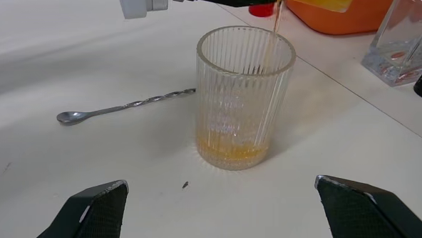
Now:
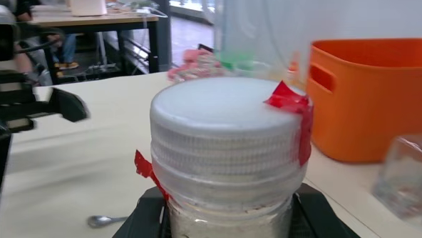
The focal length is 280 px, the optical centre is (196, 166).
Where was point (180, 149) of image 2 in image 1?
moved
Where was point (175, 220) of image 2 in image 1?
moved
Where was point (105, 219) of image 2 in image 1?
[79, 115]
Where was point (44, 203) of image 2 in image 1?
[2, 105]
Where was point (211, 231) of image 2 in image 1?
moved
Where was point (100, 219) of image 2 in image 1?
[72, 114]
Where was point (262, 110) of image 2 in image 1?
out of view
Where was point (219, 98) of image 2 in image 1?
out of view
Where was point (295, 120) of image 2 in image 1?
moved
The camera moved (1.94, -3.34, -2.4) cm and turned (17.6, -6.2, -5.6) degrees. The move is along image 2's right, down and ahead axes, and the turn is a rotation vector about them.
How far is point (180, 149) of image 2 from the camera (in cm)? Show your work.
Match in image 1: it moved, so can't triangulate
Depth ≈ 6.0 cm
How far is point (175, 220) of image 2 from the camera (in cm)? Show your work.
Match in image 1: it moved, so can't triangulate
Depth ≈ 7.3 cm
